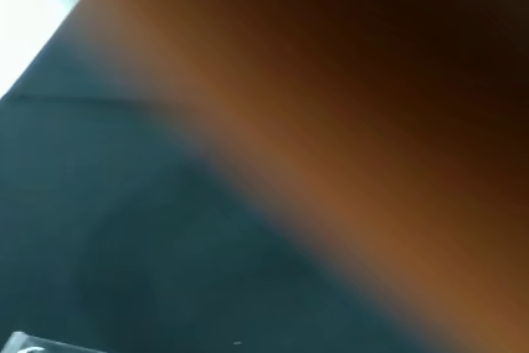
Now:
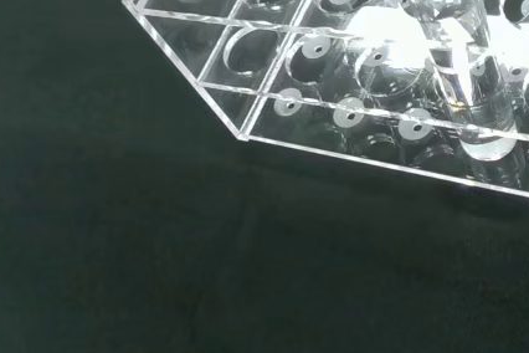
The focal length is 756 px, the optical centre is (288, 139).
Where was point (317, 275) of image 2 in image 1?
out of view
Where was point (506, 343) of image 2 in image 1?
out of view
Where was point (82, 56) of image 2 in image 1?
out of view
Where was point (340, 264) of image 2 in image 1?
out of view
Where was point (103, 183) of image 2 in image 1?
out of view
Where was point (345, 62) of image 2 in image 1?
out of view
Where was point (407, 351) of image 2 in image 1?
out of view
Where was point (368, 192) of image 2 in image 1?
out of view
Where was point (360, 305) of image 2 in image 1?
out of view
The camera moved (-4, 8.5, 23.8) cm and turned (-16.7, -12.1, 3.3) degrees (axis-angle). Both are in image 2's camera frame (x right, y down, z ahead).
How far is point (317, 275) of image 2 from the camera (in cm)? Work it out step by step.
Match in image 1: out of view, so can't triangulate
Depth ~ 22.9 cm
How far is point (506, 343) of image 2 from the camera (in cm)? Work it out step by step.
Match in image 1: out of view, so can't triangulate
Depth ~ 19.8 cm
